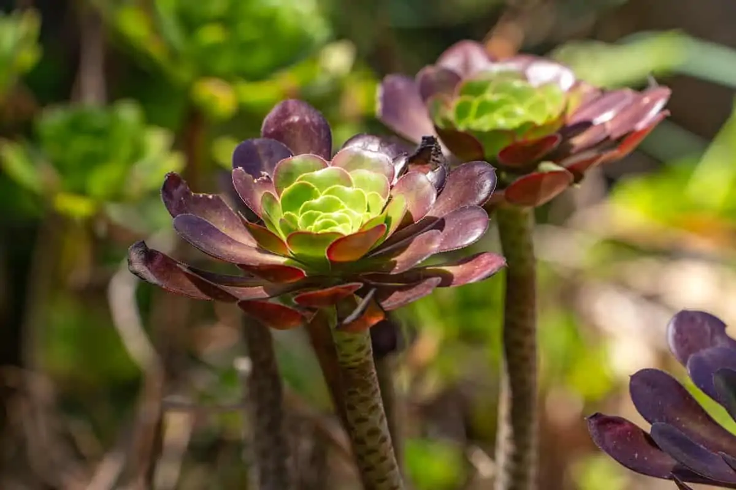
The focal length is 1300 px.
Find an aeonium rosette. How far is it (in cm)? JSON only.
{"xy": [326, 226], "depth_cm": 57.7}
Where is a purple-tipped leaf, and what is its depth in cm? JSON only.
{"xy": [221, 242], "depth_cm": 55.3}
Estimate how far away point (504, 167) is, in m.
0.65
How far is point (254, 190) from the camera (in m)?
0.58
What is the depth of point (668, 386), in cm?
58.8
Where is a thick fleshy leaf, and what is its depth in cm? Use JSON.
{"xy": [446, 271], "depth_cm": 54.9}
